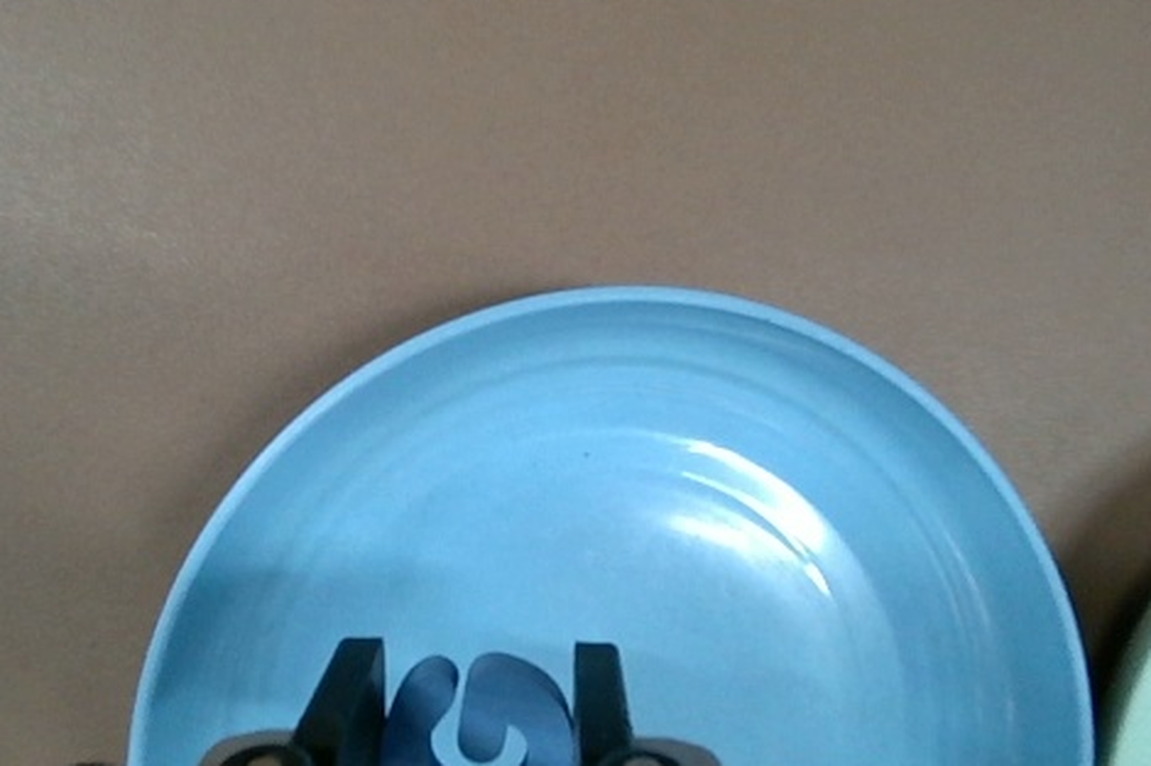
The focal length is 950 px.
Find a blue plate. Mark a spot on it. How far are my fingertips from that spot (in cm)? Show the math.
Where the fingertips would meet: pixel (477, 724), depth ~ 16.4 cm
Blue plate: pixel (679, 475), depth ~ 21.5 cm
Forward = object depth - fingertip depth = 21.5 - 16.4 = 5.1 cm
Right of the fingertips ~ 4.3 cm
Down from the fingertips ~ -3.7 cm
Straight-line distance = sqrt(forward**2 + right**2 + down**2) = sqrt(5.1**2 + 4.3**2 + (-3.7)**2) = 7.6 cm
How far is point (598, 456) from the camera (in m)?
0.212
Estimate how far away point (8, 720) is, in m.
0.203
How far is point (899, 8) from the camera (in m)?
0.227
